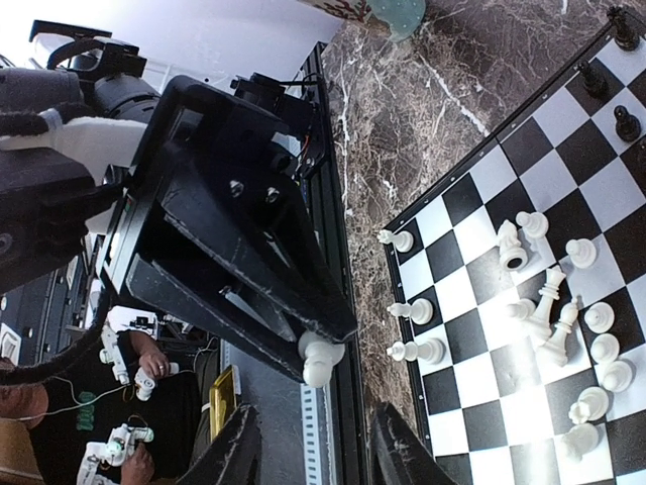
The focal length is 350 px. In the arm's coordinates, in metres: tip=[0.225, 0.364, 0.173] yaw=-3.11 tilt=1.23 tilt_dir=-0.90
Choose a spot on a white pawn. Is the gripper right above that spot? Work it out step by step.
White pawn: pixel (581, 250)
Where the gripper would land: (534, 383)
Offset right in the image ≈ 0.045 m
Offset up in the image ≈ 0.065 m
Image right, in the arm's axes = (cos(yaw), sin(yaw)) = (cos(-3.11), sin(-3.11)) = (-1.000, -0.032)
Image up, in the arm's axes = (-sin(yaw), cos(yaw)) = (0.032, -1.000)
Move = offset right × image right + offset up × image up = 0.045 × (-1.000, -0.032) + 0.065 × (0.032, -1.000) = (-0.043, -0.066) m
Target = tip + move = (0.225, 0.364) + (-0.043, -0.066) = (0.182, 0.298) m
Length of the move = √((-0.043)² + (-0.066)²) = 0.079 m
Lined up (within 0.02 m)? 0.079 ≥ 0.02, so no
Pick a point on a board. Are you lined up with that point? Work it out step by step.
Board: pixel (495, 404)
Where the gripper would land: (534, 383)
Offset right in the image ≈ -0.029 m
Offset up in the image ≈ -0.011 m
Image right, in the arm's axes = (cos(yaw), sin(yaw)) = (cos(-3.11), sin(-3.11)) = (-1.000, -0.032)
Image up, in the arm's axes = (-sin(yaw), cos(yaw)) = (0.032, -1.000)
Move = offset right × image right + offset up × image up = -0.029 × (-1.000, -0.032) + (-0.011) × (0.032, -1.000) = (0.029, 0.012) m
Target = tip + move = (0.225, 0.364) + (0.029, 0.012) = (0.254, 0.376) m
Length of the move = √(0.029² + 0.012²) = 0.031 m
Lined up (within 0.02 m)? 0.031 ≥ 0.02, so no
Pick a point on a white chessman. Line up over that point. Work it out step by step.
White chessman: pixel (402, 241)
Where the gripper would land: (534, 383)
Offset right in the image ≈ -0.094 m
Offset up in the image ≈ 0.123 m
Image right, in the arm's axes = (cos(yaw), sin(yaw)) = (cos(-3.11), sin(-3.11)) = (-1.000, -0.032)
Image up, in the arm's axes = (-sin(yaw), cos(yaw)) = (0.032, -1.000)
Move = offset right × image right + offset up × image up = -0.094 × (-1.000, -0.032) + 0.123 × (0.032, -1.000) = (0.098, -0.120) m
Target = tip + move = (0.225, 0.364) + (0.098, -0.120) = (0.323, 0.244) m
Length of the move = √(0.098² + (-0.120)²) = 0.155 m
Lined up before the move (within 0.02 m)? 0.155 ≥ 0.02, so no
